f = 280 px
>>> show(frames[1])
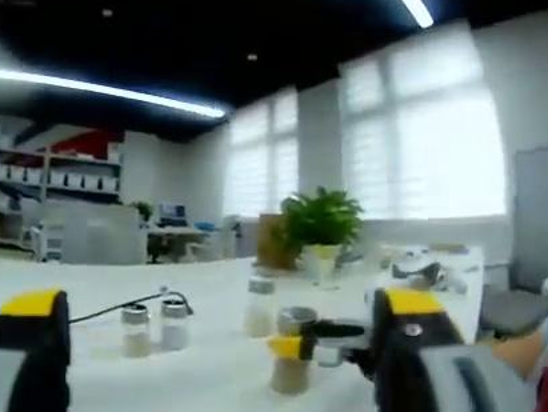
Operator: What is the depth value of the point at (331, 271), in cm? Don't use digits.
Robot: one hundred three centimetres
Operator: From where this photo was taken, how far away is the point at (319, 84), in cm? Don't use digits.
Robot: three hundred sixteen centimetres
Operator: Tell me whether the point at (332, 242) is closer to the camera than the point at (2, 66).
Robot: yes
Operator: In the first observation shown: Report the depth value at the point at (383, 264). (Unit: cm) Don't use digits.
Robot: one hundred twenty-two centimetres
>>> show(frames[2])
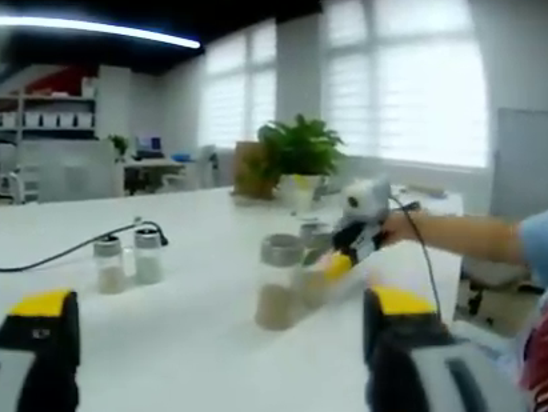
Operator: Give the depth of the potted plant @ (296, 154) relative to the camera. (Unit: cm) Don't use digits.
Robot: one hundred seven centimetres
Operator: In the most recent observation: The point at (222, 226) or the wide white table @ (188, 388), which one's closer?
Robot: the wide white table @ (188, 388)
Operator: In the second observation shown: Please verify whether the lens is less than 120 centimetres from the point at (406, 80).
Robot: no
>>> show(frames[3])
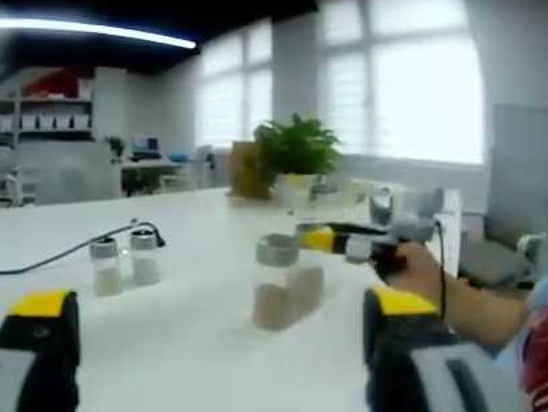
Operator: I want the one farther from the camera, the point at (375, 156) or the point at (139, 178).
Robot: the point at (139, 178)
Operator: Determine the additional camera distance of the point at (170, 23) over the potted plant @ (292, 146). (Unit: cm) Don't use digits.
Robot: two hundred twenty-three centimetres
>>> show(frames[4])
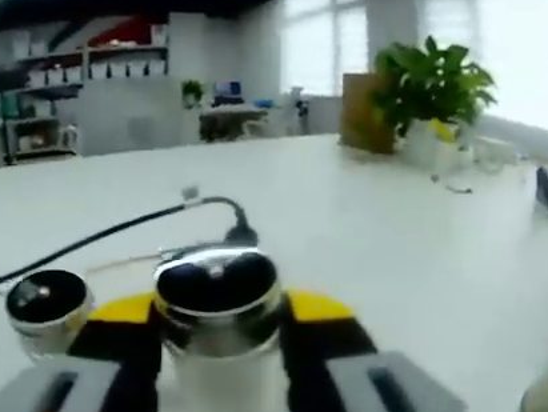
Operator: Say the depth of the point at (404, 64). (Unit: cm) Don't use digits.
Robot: sixty-two centimetres
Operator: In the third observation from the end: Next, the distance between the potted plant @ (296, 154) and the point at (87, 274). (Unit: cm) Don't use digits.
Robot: eighty-five centimetres
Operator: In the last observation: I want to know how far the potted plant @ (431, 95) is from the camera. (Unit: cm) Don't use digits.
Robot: sixty-two centimetres
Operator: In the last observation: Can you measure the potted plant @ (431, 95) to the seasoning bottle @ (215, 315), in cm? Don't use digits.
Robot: seventy-seven centimetres
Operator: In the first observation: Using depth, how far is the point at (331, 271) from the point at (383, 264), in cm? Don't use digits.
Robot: thirty-five centimetres
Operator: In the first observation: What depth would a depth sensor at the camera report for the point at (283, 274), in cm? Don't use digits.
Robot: one hundred seventeen centimetres
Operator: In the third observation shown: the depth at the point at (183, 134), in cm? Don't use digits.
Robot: four hundred fifty-four centimetres
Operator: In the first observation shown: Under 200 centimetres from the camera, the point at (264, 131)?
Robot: no
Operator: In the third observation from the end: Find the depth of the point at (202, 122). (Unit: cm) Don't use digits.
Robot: four hundred twenty-six centimetres
